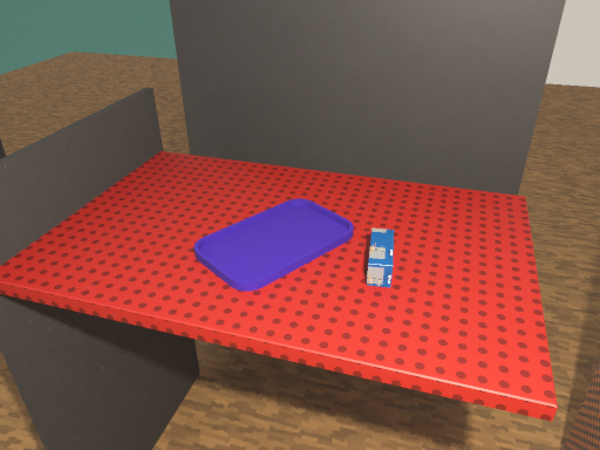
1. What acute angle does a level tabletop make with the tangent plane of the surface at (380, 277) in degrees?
90
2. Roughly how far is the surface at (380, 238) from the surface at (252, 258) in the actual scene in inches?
8.7
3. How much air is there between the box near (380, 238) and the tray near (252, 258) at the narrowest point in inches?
1.8
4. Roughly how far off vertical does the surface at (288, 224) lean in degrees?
90
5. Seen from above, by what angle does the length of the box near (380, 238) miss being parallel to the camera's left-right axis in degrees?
80
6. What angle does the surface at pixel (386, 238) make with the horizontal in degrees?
0
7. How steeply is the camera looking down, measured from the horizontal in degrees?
31
